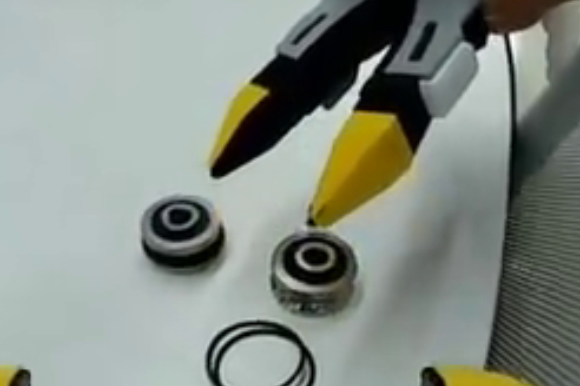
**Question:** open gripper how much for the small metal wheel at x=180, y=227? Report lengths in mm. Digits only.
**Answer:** 41

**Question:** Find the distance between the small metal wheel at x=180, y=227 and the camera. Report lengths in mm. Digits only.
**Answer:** 249

